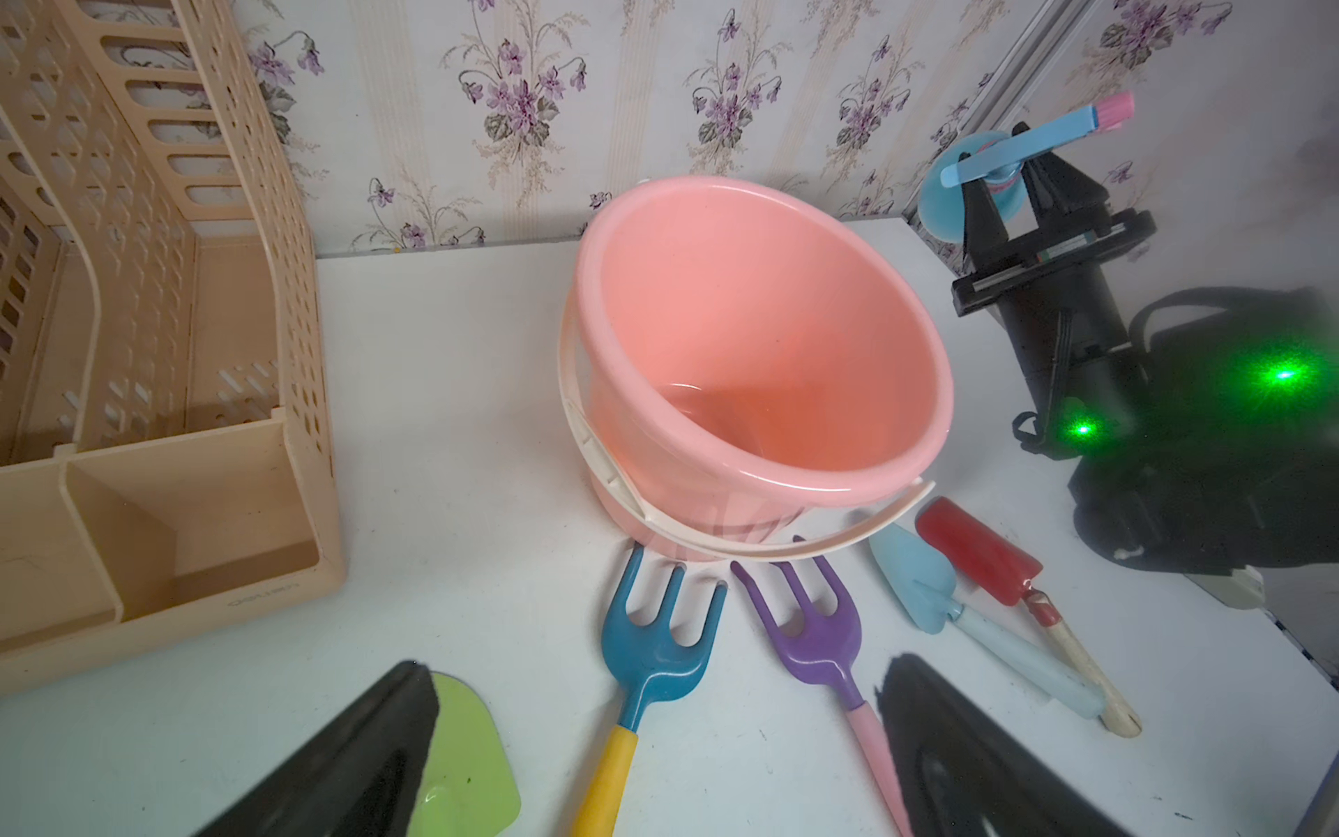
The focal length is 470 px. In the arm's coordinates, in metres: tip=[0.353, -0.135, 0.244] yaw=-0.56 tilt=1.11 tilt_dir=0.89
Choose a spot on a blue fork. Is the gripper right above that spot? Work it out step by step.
Blue fork: at (657, 669)
Going straight down, the gripper lands at: (565, 744)
Offset right in the image ~ 0.050 m
Offset up in the image ~ 0.036 m
Image right, in the arm's axes = (cos(yaw), sin(yaw)) = (cos(-0.56), sin(-0.56)) = (0.847, -0.531)
Image up, in the arm's axes = (-sin(yaw), cos(yaw)) = (0.531, 0.847)
Move = offset right * image right + offset up * image up = 0.050 * (0.847, -0.531) + 0.036 * (0.531, 0.847) = (0.061, 0.004) m
Target = tip + move = (0.353, -0.135) + (0.061, 0.004) = (0.414, -0.131) m
Distance to move = sqrt(0.061**2 + 0.004**2) = 0.061 m
Lined up (within 0.02 m)? 0.061 >= 0.02, so no
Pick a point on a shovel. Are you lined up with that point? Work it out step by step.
Shovel: at (918, 570)
Going straight down, the gripper lands at: (565, 744)
Offset right in the image ~ 0.281 m
Offset up in the image ~ 0.118 m
Image right, in the arm's axes = (cos(yaw), sin(yaw)) = (cos(-0.56), sin(-0.56)) = (0.847, -0.531)
Image up, in the arm's axes = (-sin(yaw), cos(yaw)) = (0.531, 0.847)
Move = offset right * image right + offset up * image up = 0.281 * (0.847, -0.531) + 0.118 * (0.531, 0.847) = (0.301, -0.049) m
Target = tip + move = (0.353, -0.135) + (0.301, -0.049) = (0.654, -0.184) m
Distance to move = sqrt(0.301**2 + (-0.049)**2) = 0.305 m
Lined up (within 0.02 m)? 0.305 >= 0.02, so no
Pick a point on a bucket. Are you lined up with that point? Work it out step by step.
Bucket: at (769, 390)
Going straight down, the gripper lands at: (565, 744)
Offset right in the image ~ 0.137 m
Offset up in the image ~ 0.233 m
Image right, in the arm's axes = (cos(yaw), sin(yaw)) = (cos(-0.56), sin(-0.56)) = (0.847, -0.531)
Image up, in the arm's axes = (-sin(yaw), cos(yaw)) = (0.531, 0.847)
Move = offset right * image right + offset up * image up = 0.137 * (0.847, -0.531) + 0.233 * (0.531, 0.847) = (0.240, 0.125) m
Target = tip + move = (0.353, -0.135) + (0.240, 0.125) = (0.593, -0.010) m
Distance to move = sqrt(0.240**2 + 0.125**2) = 0.271 m
Lined up (within 0.02 m)? 0.271 >= 0.02, so no
